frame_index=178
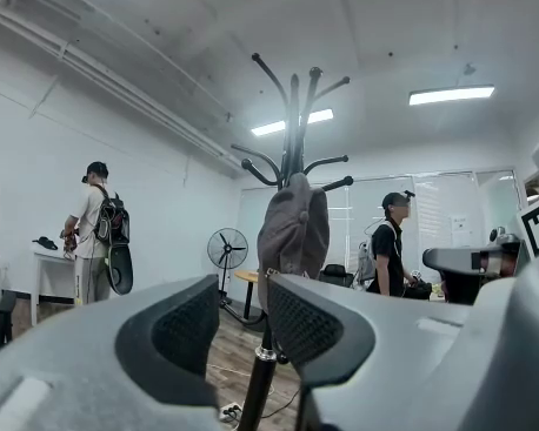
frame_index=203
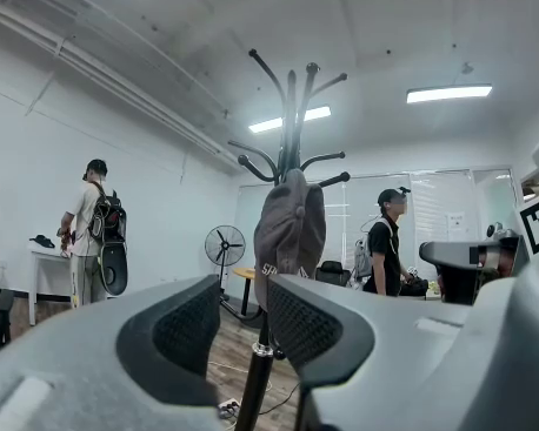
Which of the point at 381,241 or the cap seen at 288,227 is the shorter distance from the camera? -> cap seen at 288,227
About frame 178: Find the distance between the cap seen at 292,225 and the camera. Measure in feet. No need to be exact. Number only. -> 1
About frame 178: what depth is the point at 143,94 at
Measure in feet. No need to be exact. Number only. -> 5
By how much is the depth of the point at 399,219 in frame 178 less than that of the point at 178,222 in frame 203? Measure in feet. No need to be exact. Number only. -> 5
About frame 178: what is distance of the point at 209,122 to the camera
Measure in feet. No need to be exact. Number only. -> 10
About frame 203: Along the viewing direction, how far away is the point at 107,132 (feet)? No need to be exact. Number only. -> 6
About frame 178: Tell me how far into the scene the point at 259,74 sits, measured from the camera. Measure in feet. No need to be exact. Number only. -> 8
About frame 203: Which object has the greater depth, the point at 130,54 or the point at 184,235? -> point at 184,235
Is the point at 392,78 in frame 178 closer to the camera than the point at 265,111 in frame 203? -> yes
